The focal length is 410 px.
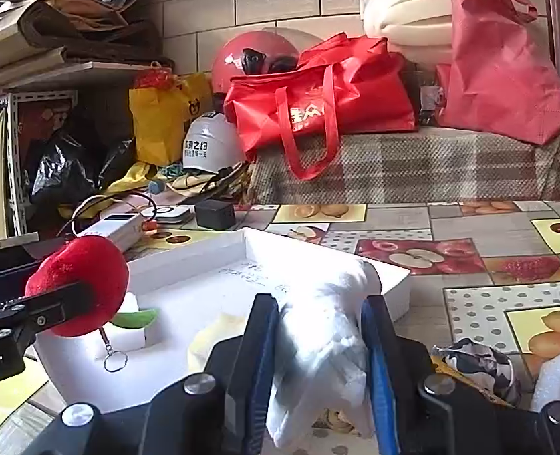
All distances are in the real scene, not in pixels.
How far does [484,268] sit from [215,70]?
0.865 meters

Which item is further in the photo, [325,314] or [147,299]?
[147,299]

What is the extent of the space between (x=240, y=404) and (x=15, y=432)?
27.2cm

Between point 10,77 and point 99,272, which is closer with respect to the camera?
point 99,272

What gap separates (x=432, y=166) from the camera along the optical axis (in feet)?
2.570

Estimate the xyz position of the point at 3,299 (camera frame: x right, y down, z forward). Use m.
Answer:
(-0.176, 0.048, 0.216)

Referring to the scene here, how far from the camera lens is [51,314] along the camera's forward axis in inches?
7.16

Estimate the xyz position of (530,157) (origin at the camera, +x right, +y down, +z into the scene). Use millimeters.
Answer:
(475, -129, 674)

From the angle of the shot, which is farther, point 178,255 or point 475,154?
point 475,154

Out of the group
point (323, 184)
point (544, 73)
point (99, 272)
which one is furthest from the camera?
point (323, 184)

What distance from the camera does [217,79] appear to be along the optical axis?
102.8cm

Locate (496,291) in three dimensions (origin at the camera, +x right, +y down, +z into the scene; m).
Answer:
(0.224, 0.070, 0.385)

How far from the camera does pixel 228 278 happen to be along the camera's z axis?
0.483 meters

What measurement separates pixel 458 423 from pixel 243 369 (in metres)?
0.045

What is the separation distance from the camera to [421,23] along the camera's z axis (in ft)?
2.569

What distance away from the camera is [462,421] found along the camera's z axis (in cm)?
6.2

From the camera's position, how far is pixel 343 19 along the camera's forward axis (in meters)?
1.076

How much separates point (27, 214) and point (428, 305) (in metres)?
1.190

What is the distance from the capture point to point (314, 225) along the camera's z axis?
2.193ft

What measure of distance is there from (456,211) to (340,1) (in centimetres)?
77.3

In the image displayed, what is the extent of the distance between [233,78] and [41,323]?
0.833 meters

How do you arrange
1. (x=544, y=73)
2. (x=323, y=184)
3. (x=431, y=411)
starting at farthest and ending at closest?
(x=323, y=184), (x=544, y=73), (x=431, y=411)

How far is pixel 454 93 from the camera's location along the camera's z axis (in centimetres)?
75.1
